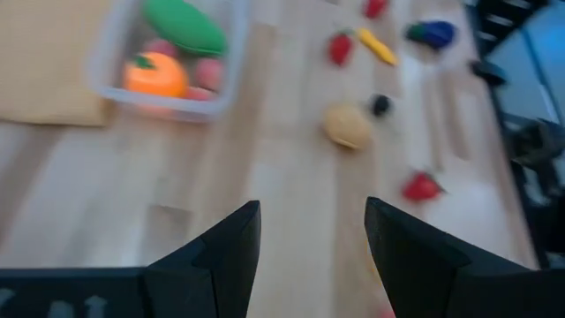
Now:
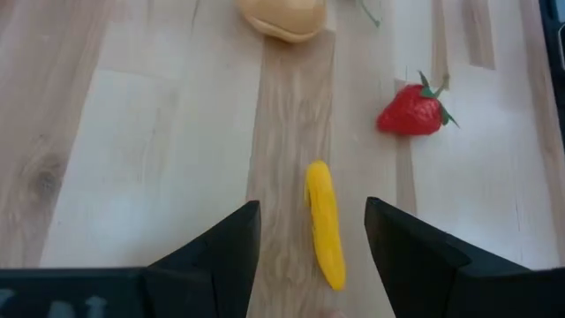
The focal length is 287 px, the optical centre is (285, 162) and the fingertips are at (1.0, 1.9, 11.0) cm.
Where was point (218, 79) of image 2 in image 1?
[314, 170]
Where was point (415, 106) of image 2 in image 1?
[420, 182]
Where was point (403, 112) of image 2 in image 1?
[414, 185]
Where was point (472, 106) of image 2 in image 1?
[458, 182]
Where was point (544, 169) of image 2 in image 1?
[507, 222]
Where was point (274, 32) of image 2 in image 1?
[344, 143]
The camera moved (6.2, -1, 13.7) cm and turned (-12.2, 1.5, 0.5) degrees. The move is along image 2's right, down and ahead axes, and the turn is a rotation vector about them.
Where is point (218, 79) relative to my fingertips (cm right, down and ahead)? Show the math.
Same point in image 1: (314, 170)
Lens distortion: small
Without the rotation = (314, 170) rotated by (12.2, -1.5, -0.5) degrees = (307, 108)
Shift in x = 307 - 218 = 89 px
Pixels from centre = 307 - 285 = 22 px
Depth = (focal length * move right - pixels from centre * move ahead) / shift = (287 * 6.2 - 22 * 13.7) / 89 = (1779.4 - 301.4) / 89 = 1478 / 89 = 16.6 cm
Right of the camera = (x - centre x) * depth / focal length = (218 - 285) * 16.6 / 287 = -3.9 cm
Down from the camera = (y - centre y) * depth / focal length = (79 - 162) * 16.6 / 287 = -4.8 cm
Offset = (right, down, depth) - fingertips = (-3.9, -4.8, 16.6) - (1.0, 1.9, 11.0) = (-4.9, -6.7, 5.6) cm
Would the fingertips close on that exact spot? no
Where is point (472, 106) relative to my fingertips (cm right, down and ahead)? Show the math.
Same point in image 1: (458, 182)
Lens distortion: small
Without the rotation = (458, 182) rotated by (12.2, -1.5, -0.5) degrees = (449, 119)
Shift in x = 449 - 472 = -23 px
Pixels from centre = 449 - 285 = 164 px
Depth = (focal length * move right - pixels from centre * move ahead) / shift = (287 * 6.2 - 164 * 13.7) / (-23) = (1779.4 - 2246.8) / (-23) = -467.4 / (-23) = 20.3 cm
Right of the camera: about 13.4 cm
Down from the camera: about -4.0 cm
Offset = (right, down, depth) - fingertips = (13.4, -4.0, 20.3) - (1.0, 1.9, 11.0) = (12.4, -5.9, 9.3) cm
Would the fingertips close on that exact spot? no
